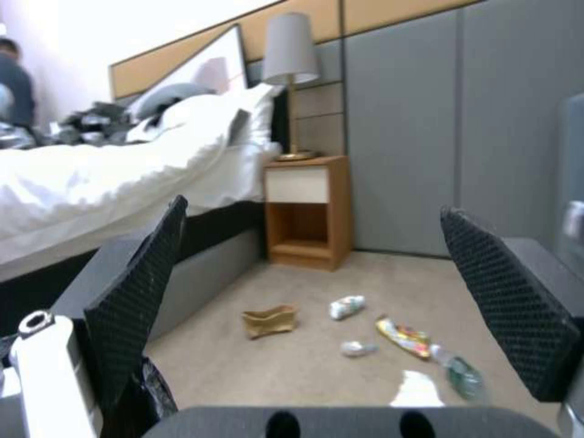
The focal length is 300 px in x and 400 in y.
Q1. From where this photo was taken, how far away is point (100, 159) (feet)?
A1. 2.9 feet

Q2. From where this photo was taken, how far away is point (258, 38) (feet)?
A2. 6.0 feet

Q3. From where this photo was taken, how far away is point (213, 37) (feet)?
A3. 6.4 feet

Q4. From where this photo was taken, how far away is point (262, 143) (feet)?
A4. 5.3 feet

